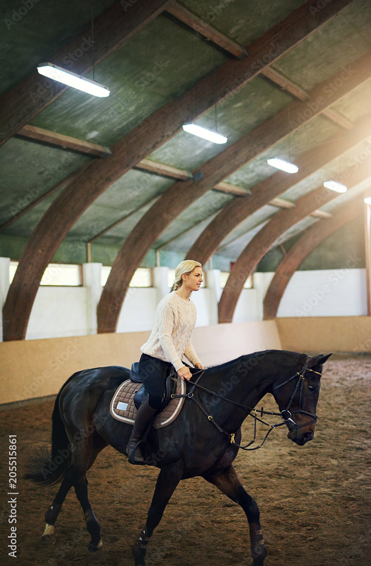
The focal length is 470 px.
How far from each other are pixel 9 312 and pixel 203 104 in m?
5.12

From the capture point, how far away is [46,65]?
4.70 meters

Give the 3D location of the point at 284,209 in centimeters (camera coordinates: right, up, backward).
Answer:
(301, 224, -1436)

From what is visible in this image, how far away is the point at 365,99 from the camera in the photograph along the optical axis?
415 inches

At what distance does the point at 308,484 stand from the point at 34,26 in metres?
5.86

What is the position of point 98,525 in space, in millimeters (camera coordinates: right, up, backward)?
(-614, -1719, -3336)

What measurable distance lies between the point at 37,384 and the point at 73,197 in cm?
344

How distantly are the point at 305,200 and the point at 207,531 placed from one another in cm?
1180

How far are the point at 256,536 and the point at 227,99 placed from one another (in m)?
7.34

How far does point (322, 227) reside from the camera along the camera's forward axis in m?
16.4

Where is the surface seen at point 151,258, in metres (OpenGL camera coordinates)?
(-0.97, 0.71, -13.50)

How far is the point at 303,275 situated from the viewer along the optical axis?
56.0 feet

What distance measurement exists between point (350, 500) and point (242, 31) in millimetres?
6540

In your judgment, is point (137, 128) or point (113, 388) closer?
point (113, 388)

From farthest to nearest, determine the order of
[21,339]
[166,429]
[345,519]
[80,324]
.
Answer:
[80,324] → [21,339] → [345,519] → [166,429]

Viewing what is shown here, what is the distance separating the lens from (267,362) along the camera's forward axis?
3018mm

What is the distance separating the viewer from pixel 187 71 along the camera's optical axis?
24.6ft

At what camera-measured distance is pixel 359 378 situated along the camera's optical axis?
10.5m

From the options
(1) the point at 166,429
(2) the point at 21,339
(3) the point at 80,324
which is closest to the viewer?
(1) the point at 166,429

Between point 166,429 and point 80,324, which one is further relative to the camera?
point 80,324

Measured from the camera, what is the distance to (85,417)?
3553 mm

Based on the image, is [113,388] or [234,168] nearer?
[113,388]

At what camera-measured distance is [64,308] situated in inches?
425
